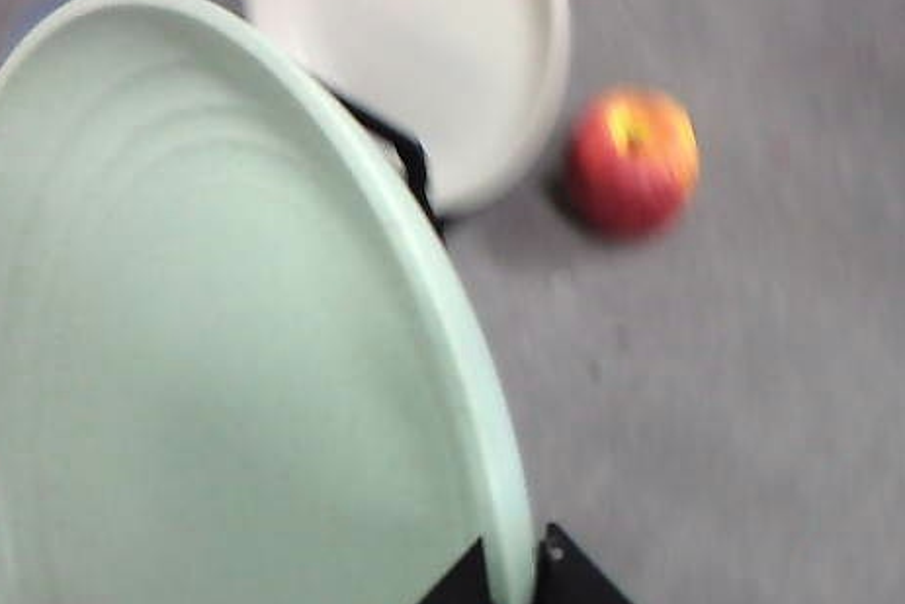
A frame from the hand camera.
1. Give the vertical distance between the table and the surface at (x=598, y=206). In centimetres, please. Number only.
3.7
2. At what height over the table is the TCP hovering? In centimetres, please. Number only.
29.3
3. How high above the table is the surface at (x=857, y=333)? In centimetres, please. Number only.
0.0
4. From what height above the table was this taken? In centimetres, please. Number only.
42.3
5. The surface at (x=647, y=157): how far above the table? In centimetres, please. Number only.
5.8
